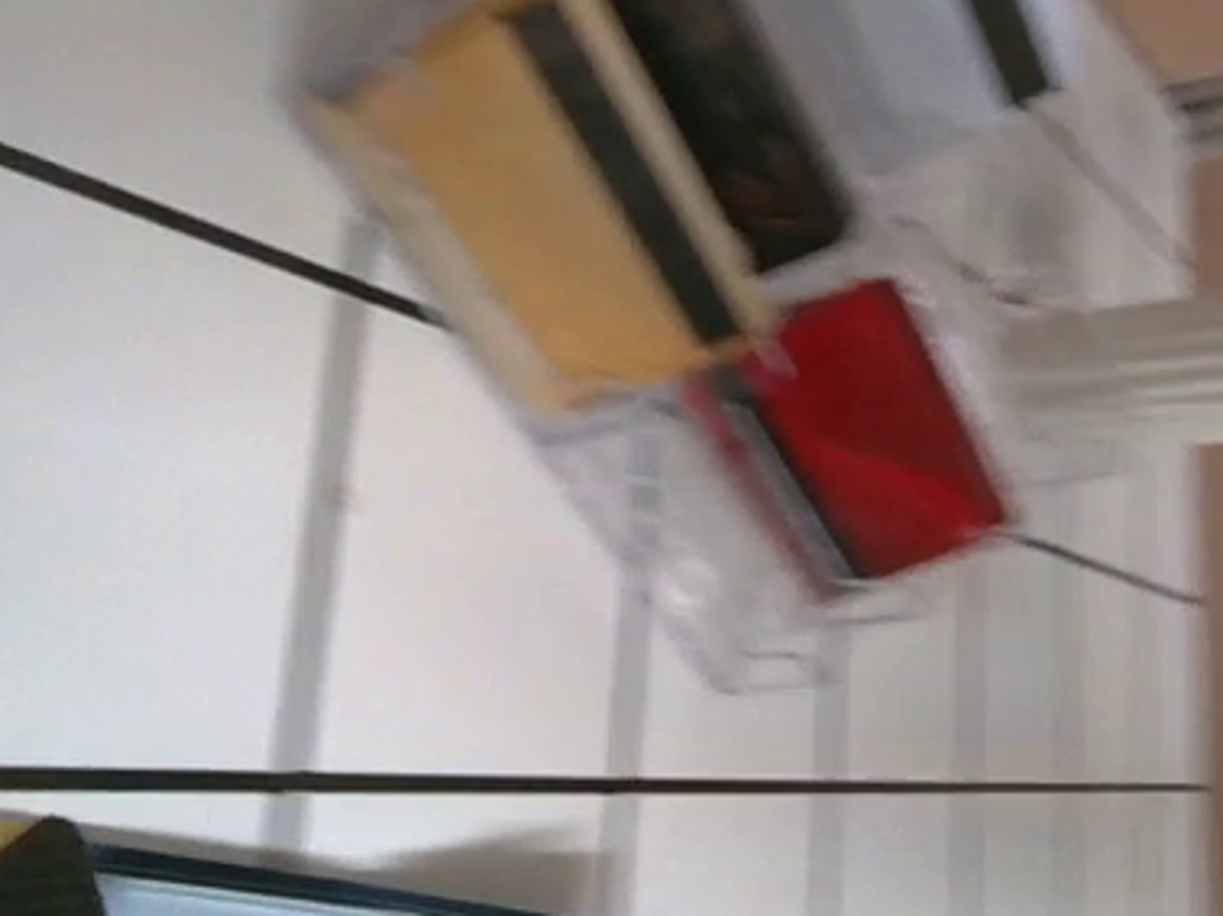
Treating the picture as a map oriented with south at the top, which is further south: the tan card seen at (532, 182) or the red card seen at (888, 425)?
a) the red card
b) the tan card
b)
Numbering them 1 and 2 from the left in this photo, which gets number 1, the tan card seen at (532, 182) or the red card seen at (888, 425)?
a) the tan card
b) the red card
a)
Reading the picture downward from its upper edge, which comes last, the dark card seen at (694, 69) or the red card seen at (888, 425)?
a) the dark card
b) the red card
b)
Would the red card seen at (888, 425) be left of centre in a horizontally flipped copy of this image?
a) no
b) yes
b)
